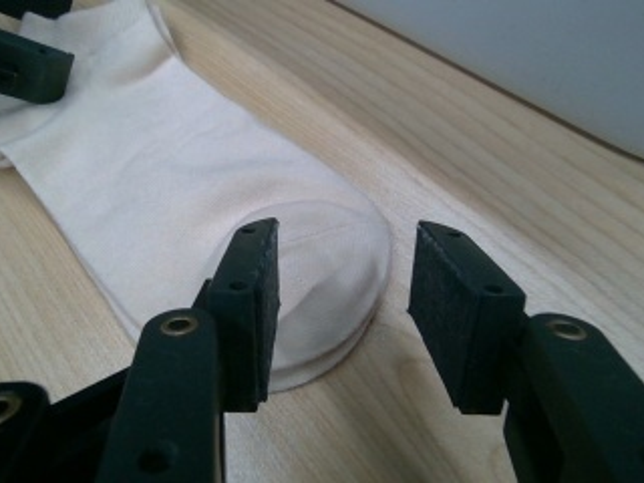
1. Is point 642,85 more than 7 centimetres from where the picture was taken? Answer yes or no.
yes
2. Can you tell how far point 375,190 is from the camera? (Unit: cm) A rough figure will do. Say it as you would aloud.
fifteen centimetres
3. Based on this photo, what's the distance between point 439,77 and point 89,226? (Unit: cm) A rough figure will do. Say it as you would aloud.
fourteen centimetres
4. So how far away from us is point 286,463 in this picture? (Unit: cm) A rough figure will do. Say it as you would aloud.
eleven centimetres
